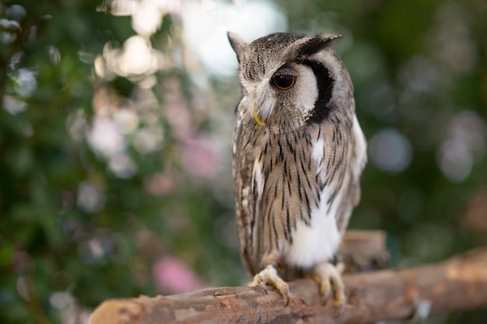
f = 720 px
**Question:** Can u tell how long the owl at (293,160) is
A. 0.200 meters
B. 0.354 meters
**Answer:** A

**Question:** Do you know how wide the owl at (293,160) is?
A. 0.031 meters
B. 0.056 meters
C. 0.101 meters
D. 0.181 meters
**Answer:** C

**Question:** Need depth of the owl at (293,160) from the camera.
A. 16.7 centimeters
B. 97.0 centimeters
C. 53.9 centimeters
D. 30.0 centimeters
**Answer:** C

